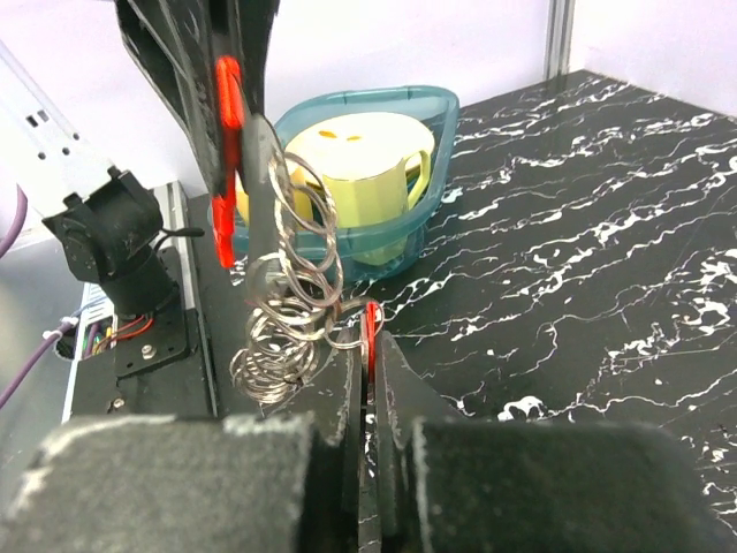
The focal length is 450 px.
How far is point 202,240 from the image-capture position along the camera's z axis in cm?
59.5

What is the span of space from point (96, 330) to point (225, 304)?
14.6 centimetres

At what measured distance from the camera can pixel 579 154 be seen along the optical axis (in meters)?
0.602

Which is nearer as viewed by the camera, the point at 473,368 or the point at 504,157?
the point at 473,368

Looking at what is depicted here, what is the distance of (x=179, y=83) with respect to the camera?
15.7cm

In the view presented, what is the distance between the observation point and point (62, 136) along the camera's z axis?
370 mm

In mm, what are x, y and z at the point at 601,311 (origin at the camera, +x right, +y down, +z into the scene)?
(203, 27, 398)

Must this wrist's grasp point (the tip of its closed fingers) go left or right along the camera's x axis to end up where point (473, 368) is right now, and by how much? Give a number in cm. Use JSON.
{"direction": "right", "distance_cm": 8.6}

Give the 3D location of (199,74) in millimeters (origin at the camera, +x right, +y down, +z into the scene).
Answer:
(-55, -66, 142)

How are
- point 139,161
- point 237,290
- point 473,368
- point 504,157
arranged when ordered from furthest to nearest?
point 139,161
point 504,157
point 237,290
point 473,368

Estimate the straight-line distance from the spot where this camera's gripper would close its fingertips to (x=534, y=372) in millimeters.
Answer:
257

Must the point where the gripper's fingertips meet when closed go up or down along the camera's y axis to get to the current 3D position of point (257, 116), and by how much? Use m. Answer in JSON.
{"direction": "up", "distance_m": 0.075}

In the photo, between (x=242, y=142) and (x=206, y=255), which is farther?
(x=206, y=255)

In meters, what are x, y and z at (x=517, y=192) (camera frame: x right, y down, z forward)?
(0.179, -0.109, 0.556)

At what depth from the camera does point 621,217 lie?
492mm

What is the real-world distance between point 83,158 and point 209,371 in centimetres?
21.7

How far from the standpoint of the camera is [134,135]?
67.1 cm

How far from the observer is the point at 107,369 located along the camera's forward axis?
1.424 ft

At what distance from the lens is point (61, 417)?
403 mm

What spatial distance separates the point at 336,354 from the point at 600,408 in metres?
0.287

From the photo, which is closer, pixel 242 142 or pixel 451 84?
pixel 242 142

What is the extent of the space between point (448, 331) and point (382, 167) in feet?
0.529

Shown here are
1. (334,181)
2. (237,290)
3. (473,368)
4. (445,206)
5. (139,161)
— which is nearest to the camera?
(473,368)

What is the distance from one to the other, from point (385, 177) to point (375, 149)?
0.151ft

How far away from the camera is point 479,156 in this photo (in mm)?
642

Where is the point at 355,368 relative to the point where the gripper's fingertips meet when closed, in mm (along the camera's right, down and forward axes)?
(-3, 2, -39)

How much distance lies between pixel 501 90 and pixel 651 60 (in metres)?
0.247
